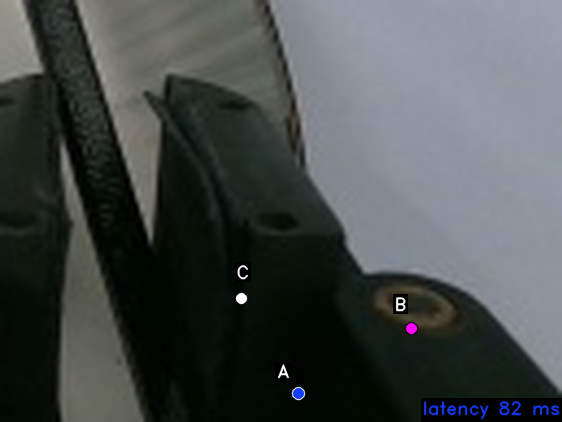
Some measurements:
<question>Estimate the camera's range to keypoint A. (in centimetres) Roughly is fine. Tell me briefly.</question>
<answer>About 8cm.</answer>
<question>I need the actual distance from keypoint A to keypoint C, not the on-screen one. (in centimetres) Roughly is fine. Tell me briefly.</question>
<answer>Estimated: 1cm.</answer>
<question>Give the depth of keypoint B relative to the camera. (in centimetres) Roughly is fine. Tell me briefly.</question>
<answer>Roughly 7cm.</answer>
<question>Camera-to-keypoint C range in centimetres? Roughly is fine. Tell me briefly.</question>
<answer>8cm.</answer>
